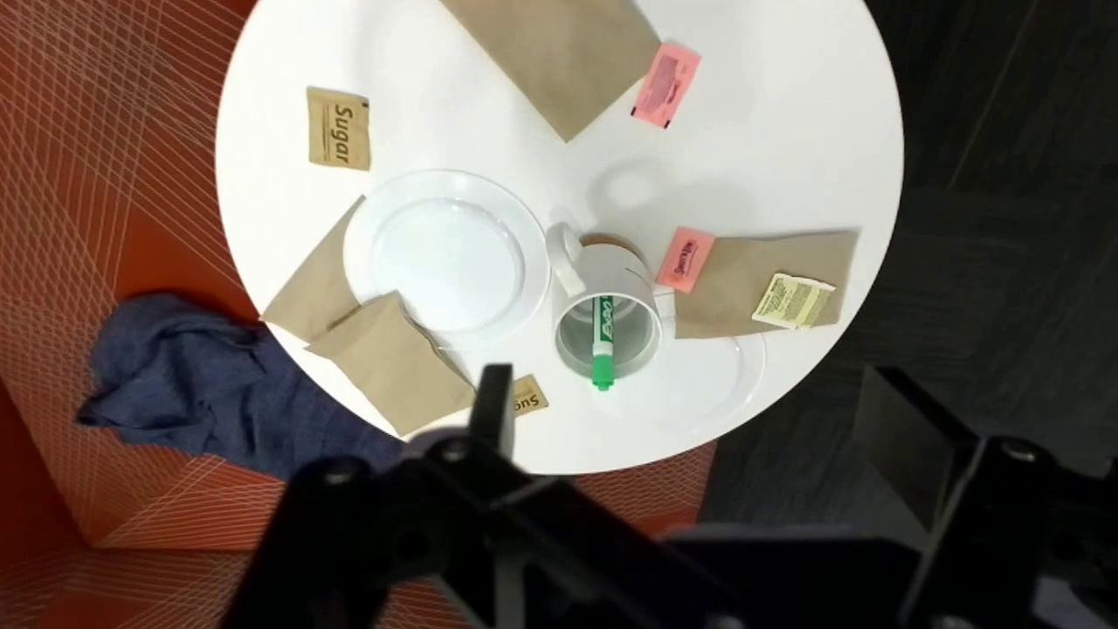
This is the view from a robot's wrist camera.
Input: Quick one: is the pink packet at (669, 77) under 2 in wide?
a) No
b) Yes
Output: b
